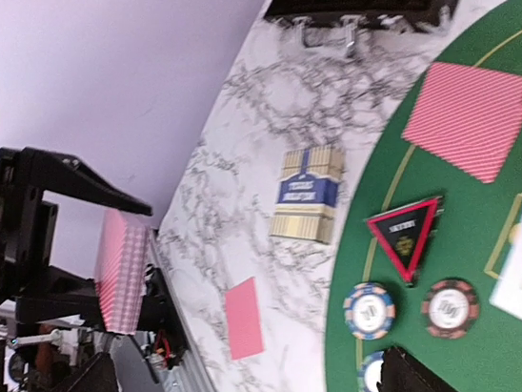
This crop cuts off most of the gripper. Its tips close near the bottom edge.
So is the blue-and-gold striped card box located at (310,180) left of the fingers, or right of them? right
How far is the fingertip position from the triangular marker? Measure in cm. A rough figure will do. 17 cm
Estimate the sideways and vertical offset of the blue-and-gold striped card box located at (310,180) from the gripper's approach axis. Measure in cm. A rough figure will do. right: 6 cm / down: 2 cm
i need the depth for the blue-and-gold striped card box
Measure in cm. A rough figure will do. 30 cm
